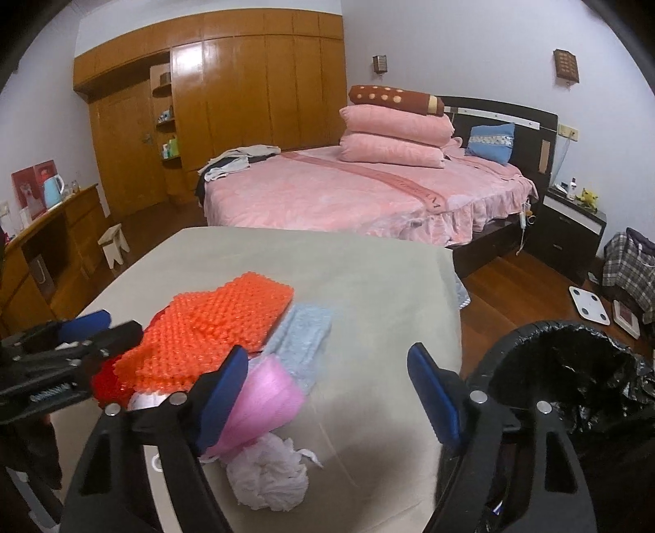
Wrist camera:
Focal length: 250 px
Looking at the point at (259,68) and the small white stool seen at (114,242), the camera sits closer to the small white stool seen at (114,242).
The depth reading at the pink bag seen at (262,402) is 13.6 cm.
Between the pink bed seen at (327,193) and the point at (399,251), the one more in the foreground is the point at (399,251).
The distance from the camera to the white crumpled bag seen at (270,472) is 12.0 cm.
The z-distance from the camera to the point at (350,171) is 109.0 cm.
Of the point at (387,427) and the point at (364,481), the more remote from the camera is the point at (387,427).
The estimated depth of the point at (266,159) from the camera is 165.1 cm.
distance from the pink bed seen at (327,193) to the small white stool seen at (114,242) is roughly 178.8 cm
